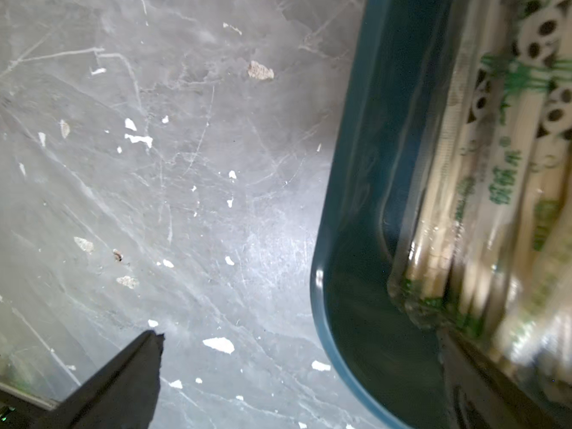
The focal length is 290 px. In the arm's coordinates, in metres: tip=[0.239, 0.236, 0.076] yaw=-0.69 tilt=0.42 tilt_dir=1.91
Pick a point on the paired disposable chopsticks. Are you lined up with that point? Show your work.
Paired disposable chopsticks: at (531, 154)
Spot straight below the gripper: (338, 244)
Gap right in the image: about 0.067 m
Gap up in the image: about 0.058 m
Image right, in the arm's axes = (cos(yaw), sin(yaw)) = (cos(-0.69), sin(-0.69)) = (0.771, -0.637)
Image up, in the arm's axes = (-sin(yaw), cos(yaw)) = (0.637, 0.771)
Move = gap right * image right + gap up * image up = 0.067 * (0.771, -0.637) + 0.058 * (0.637, 0.771) = (0.089, 0.002) m
Target = tip + move = (0.239, 0.236) + (0.089, 0.002) = (0.328, 0.238) m
Length of the move = sqrt(0.089^2 + 0.002^2) = 0.089 m
Lined up (within 0.02 m)? 0.089 >= 0.02, so no
